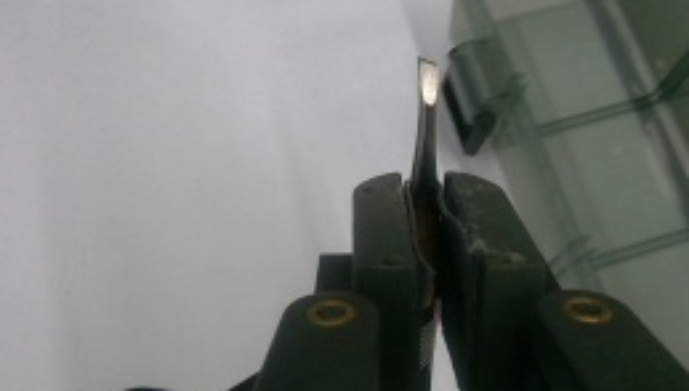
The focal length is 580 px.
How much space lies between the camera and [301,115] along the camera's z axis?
0.206 metres

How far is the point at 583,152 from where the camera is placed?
19.3cm

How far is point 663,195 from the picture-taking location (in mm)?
186

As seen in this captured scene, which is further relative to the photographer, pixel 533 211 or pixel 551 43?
pixel 551 43

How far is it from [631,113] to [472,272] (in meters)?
0.148

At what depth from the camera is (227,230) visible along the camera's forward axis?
0.194 m

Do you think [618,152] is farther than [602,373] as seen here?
Yes

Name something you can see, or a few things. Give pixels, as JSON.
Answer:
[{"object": "thin metal strip", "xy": [426, 129]}]

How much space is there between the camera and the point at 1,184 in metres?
0.205

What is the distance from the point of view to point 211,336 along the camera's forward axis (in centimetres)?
18.2

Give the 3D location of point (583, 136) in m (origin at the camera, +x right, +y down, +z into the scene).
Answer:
(0.082, -0.020, 0.195)

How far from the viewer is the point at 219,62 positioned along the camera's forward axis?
0.216 meters

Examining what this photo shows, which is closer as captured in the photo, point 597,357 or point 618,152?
point 597,357

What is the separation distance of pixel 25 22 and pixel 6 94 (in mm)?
30

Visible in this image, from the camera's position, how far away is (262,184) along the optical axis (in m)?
0.198

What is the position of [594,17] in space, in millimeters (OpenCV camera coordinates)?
(92, -65, 211)

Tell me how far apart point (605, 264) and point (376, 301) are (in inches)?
4.99

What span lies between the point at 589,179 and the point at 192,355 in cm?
14.1
